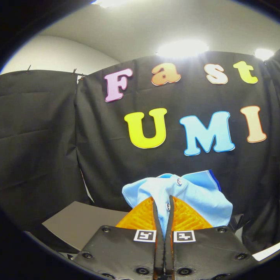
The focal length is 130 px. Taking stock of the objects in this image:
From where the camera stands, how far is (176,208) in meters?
0.10

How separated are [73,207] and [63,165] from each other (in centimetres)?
45.4

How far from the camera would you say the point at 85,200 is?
929mm

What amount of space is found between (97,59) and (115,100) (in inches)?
64.02

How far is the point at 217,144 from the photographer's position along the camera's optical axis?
0.70 m

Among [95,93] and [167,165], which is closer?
[167,165]

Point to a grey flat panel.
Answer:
(78,227)

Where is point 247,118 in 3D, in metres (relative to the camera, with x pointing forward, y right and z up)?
(0.612, 0.702, 0.175)

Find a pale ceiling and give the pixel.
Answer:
(148, 27)

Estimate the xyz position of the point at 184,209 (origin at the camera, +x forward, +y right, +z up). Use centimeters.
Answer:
(9.5, 3.7, -7.3)

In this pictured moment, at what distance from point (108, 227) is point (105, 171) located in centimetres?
97.0

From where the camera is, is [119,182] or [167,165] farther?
[119,182]

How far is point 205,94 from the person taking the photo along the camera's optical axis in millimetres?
733

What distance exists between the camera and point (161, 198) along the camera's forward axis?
11.9 centimetres

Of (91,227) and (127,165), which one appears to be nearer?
(91,227)

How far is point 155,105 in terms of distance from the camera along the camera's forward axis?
88.6 cm

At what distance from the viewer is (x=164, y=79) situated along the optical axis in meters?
0.85

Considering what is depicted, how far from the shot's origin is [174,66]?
81.2 cm

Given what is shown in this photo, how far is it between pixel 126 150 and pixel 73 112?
0.63 m
